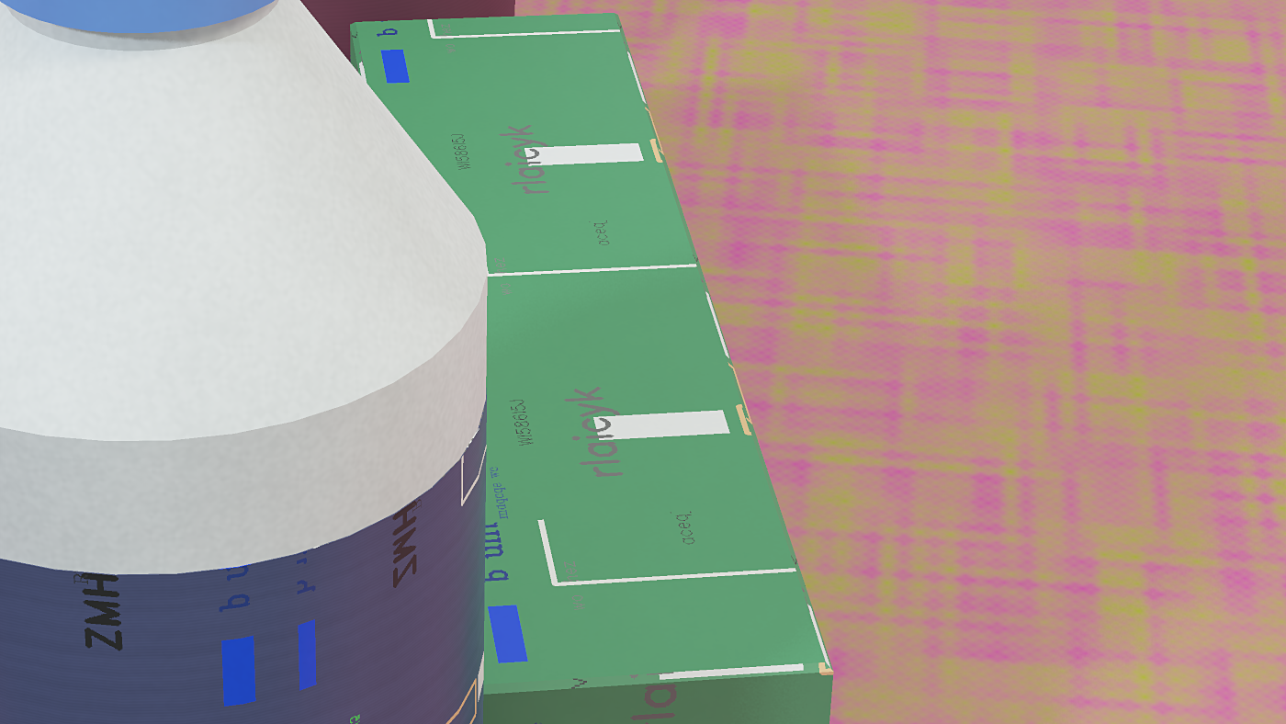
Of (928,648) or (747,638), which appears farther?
(928,648)

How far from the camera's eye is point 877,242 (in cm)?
55.4

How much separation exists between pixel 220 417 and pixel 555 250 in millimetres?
166

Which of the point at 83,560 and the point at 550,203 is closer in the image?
the point at 83,560

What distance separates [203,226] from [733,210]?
256mm

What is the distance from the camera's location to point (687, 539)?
41.5 centimetres

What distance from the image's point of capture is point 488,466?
0.428m

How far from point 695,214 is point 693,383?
118mm

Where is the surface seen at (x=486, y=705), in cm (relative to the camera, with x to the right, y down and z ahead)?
(-1.8, 3.9, 39.0)

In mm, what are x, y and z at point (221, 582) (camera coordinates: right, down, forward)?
(-39, 21, 319)

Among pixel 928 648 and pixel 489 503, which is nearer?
pixel 489 503

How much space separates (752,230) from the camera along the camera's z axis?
21.91 inches

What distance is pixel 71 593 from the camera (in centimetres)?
31.9

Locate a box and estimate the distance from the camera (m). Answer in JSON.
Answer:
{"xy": [602, 394], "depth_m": 0.443}

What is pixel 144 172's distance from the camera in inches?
12.23

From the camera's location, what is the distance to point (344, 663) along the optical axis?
331mm

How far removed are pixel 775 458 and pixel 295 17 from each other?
7.48 inches

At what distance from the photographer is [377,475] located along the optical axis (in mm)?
323
